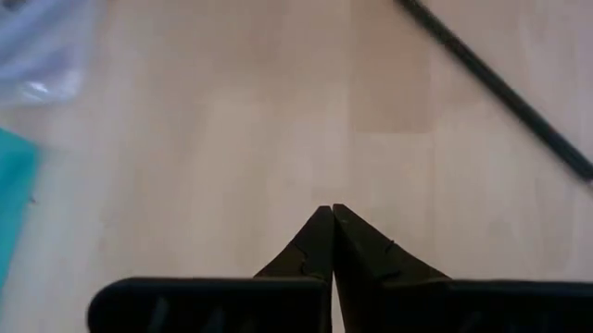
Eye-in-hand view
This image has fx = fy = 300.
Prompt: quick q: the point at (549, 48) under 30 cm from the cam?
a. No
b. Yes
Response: b

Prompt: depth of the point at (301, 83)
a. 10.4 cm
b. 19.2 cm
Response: b

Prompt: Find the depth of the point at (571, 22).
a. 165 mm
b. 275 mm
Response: a

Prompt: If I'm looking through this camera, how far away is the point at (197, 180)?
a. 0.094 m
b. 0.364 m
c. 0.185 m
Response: c

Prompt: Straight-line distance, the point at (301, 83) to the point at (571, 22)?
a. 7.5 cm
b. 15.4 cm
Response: b

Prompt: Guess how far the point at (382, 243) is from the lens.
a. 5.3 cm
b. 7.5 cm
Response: b

